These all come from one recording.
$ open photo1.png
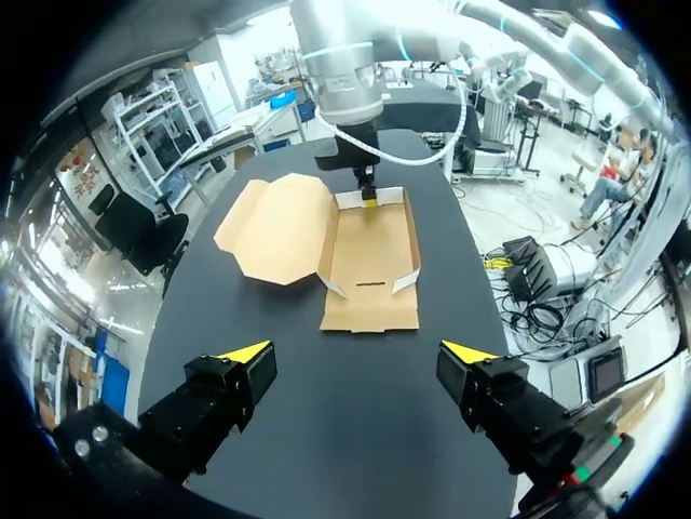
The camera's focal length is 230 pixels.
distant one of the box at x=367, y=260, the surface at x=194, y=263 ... The surface at x=194, y=263.
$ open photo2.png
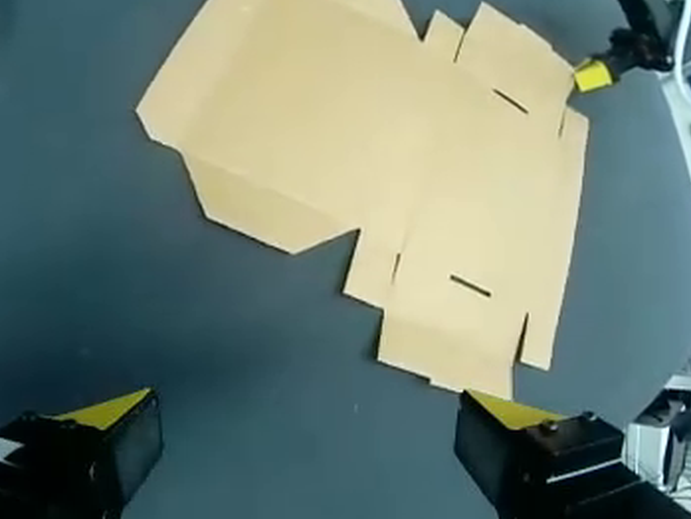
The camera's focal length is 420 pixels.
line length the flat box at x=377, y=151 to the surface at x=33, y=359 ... 29.3 cm.
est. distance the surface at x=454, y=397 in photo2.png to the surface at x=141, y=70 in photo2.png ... 35.1 cm.
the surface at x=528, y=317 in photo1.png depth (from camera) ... 84.4 cm.
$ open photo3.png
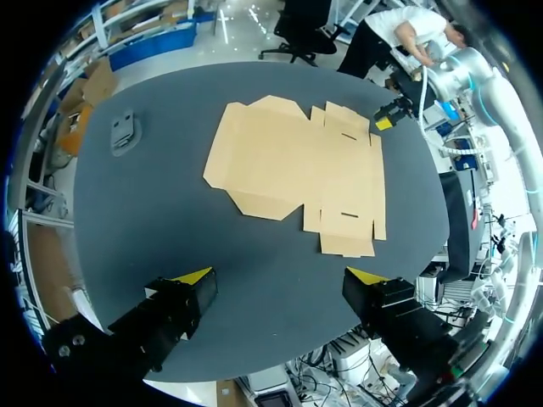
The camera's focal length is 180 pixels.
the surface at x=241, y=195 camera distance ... 29.5 cm.
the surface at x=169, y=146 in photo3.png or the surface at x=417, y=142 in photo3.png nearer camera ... The surface at x=169, y=146 in photo3.png.
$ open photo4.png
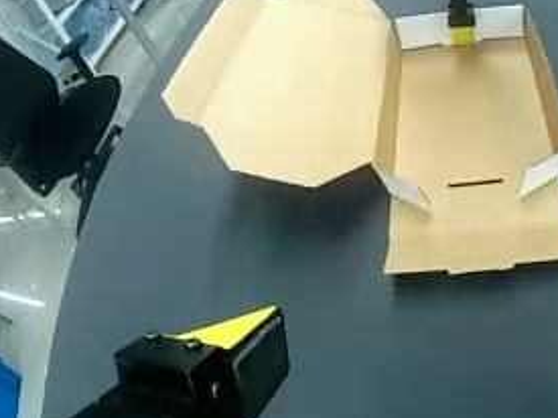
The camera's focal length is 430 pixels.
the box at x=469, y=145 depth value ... 34.6 cm.
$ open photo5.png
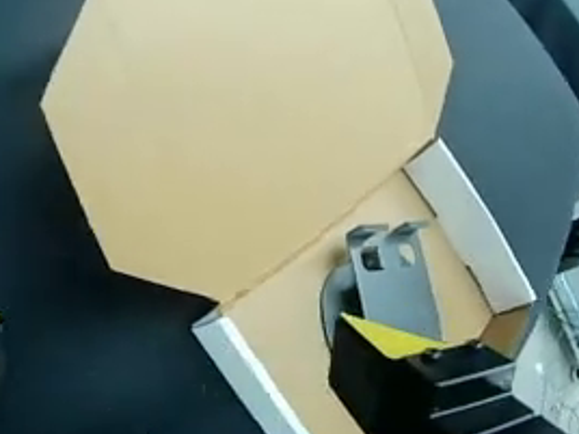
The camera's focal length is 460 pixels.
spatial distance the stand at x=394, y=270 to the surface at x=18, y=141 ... 22.7 cm.
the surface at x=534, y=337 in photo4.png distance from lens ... 24.6 cm.
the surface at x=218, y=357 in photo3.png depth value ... 23.0 cm.
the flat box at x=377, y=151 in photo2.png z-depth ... 31.8 cm.
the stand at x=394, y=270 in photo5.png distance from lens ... 27.4 cm.
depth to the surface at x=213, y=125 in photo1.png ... 248.2 cm.
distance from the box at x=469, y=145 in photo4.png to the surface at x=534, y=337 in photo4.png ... 18.1 cm.
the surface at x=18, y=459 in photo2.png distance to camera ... 6.0 cm.
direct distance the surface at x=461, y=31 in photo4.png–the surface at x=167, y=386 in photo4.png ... 42.5 cm.
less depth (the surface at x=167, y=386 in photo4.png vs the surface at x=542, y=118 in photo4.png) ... The surface at x=167, y=386 in photo4.png.
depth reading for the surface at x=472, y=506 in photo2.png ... 31.7 cm.
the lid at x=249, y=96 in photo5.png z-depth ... 19.1 cm.
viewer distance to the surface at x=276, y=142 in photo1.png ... 204.3 cm.
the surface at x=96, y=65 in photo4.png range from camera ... 281.5 cm.
